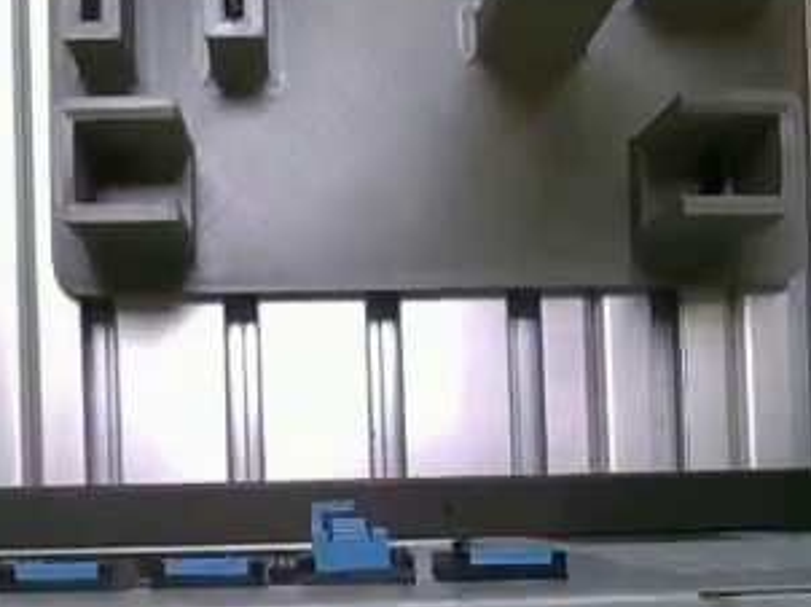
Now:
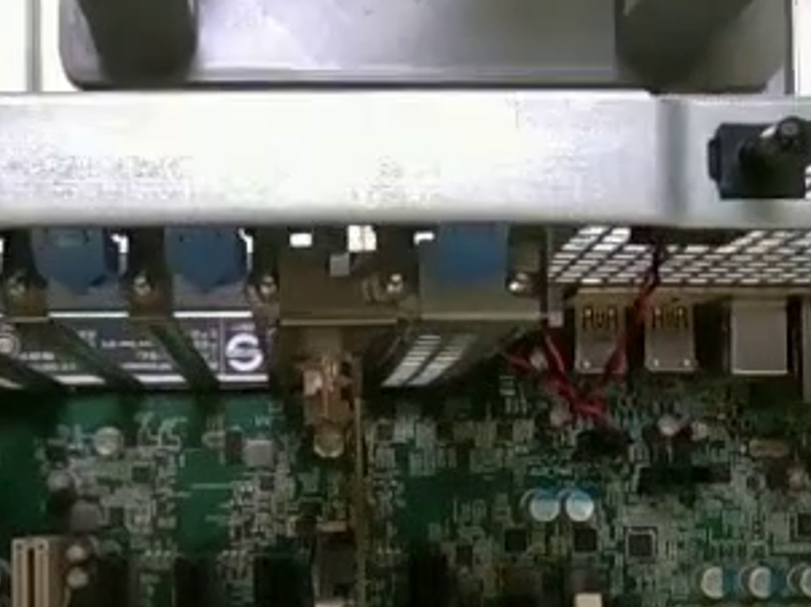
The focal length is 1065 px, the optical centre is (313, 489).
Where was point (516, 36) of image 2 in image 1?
[530, 239]
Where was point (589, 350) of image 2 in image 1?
hidden
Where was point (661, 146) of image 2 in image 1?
out of view
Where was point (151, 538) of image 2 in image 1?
out of view
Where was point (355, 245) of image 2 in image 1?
out of view
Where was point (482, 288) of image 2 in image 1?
out of view
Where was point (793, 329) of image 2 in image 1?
out of view
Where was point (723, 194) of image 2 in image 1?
out of view
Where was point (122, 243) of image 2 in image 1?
out of view
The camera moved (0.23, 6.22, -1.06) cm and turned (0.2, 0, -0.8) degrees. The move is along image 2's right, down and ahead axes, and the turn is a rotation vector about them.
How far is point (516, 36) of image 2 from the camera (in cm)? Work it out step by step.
Same point in image 1: (530, 239)
Lens distortion: small
Corrected for the turn = (530, 239) rotated by (-0.2, 0, 0.8) degrees = (533, 246)
Disparity in y = 246 - 36 = 210 px
Pixels from centre = 246 - 489 = -243 px
Depth = (focal length * move down - pixels from centre * move ahead) / disparity = (1065 * 6.22 - (-243) * (-1.06)) / 210 = (6624.3 - 257.58) / 210 = 6366.72 / 210 = 30.3 cm
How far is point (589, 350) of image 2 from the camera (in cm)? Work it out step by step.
Same point in image 1: hidden, so can't triangulate
Depth by eye ~ 26.5 cm
